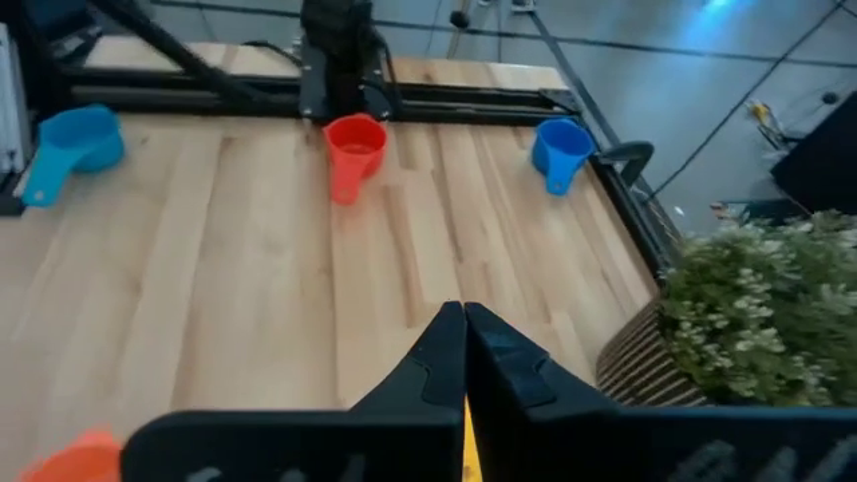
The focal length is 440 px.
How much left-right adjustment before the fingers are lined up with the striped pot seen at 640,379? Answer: Probably 6.8 in to the right.
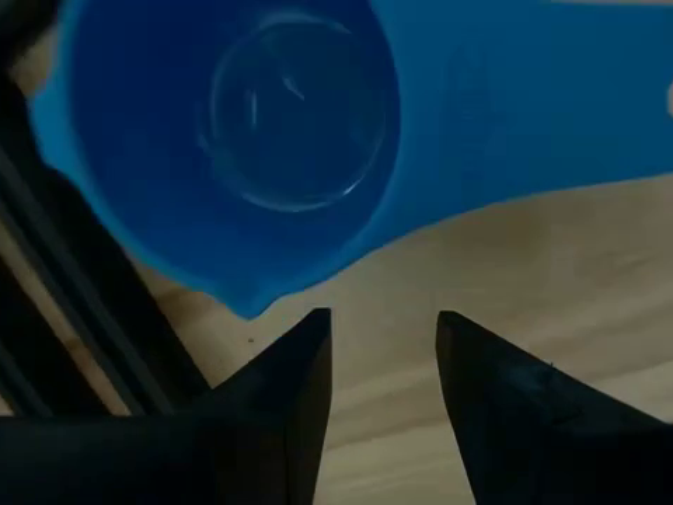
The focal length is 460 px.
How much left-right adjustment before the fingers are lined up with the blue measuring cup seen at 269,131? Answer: Probably 1.4 in to the left.
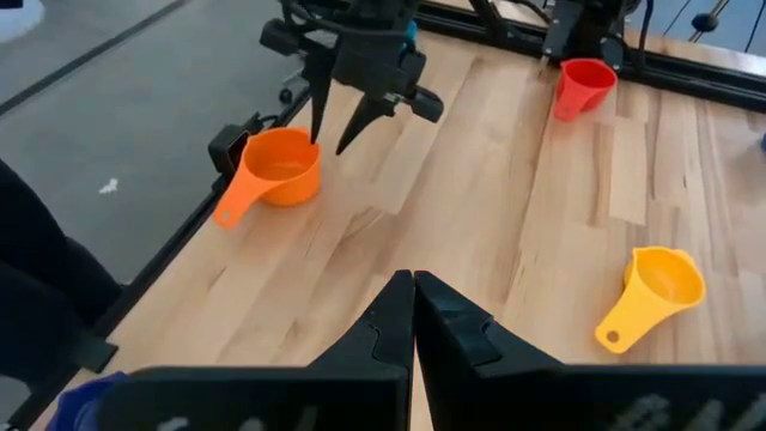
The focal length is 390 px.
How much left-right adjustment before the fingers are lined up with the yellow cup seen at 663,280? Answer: Probably 11.1 in to the right.
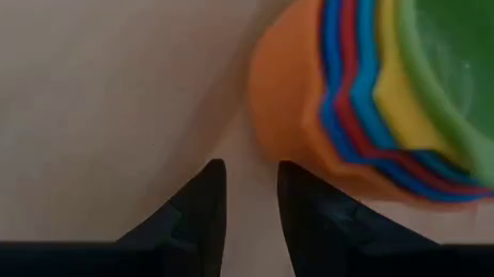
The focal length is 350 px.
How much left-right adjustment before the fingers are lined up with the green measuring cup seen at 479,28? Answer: Probably 2.7 in to the right.
